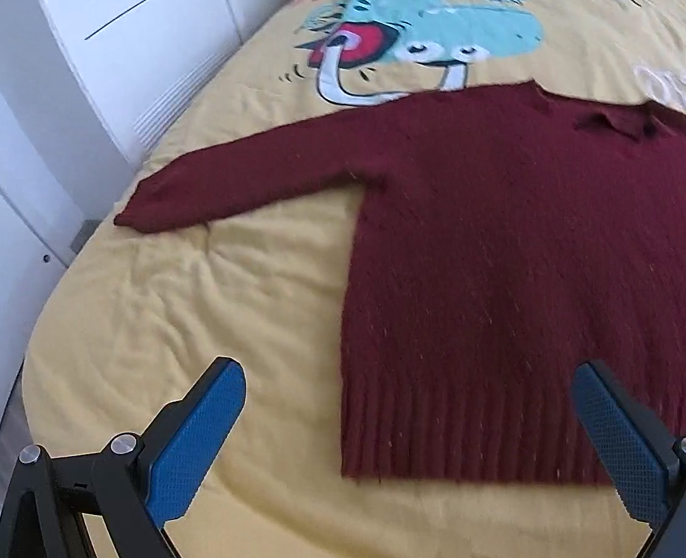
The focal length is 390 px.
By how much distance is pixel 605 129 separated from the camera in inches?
12.86

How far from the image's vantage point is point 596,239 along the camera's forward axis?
0.26 metres

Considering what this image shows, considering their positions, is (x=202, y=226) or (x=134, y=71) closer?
(x=202, y=226)

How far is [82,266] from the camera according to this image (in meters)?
0.50

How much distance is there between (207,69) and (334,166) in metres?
1.07

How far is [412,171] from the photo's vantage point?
362 millimetres

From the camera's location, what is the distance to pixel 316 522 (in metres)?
0.24

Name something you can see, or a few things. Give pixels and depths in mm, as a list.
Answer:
- maroon sweater [562,264]: 265 mm

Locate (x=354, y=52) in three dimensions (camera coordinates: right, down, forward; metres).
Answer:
(0.008, -0.377, 0.571)

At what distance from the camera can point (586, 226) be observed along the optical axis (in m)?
0.27

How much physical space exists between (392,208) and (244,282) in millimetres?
159

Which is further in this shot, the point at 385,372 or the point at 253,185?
the point at 253,185

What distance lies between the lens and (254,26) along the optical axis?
4.345 feet

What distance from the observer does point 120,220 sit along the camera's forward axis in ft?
1.65

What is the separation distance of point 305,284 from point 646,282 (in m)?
0.29

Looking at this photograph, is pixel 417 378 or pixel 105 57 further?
pixel 105 57

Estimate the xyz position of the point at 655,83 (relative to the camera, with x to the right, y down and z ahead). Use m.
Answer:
(0.437, -0.276, 0.363)

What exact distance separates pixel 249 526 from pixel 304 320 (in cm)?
17.9
